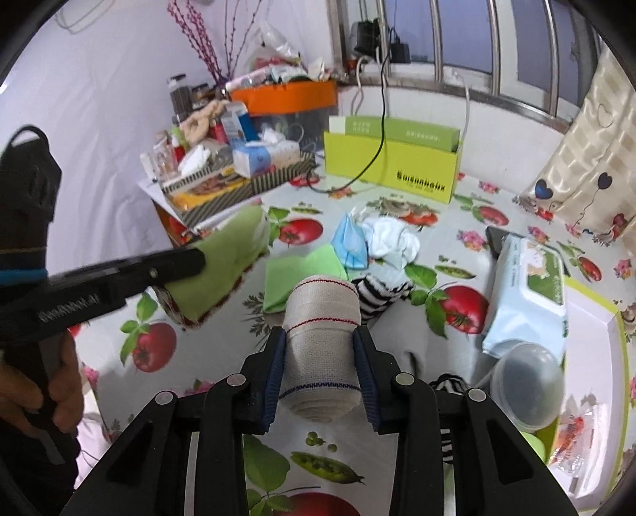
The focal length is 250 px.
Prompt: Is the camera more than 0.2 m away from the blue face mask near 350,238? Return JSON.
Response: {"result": true}

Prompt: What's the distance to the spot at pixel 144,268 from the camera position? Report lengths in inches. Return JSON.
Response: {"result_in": 4.4}

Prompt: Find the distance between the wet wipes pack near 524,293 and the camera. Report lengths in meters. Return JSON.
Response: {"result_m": 0.158}

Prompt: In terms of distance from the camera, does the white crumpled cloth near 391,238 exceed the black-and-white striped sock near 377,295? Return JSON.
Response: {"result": true}

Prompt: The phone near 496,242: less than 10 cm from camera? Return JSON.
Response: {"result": false}

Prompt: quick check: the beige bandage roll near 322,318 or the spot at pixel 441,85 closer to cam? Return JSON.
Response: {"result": "beige bandage roll near 322,318"}

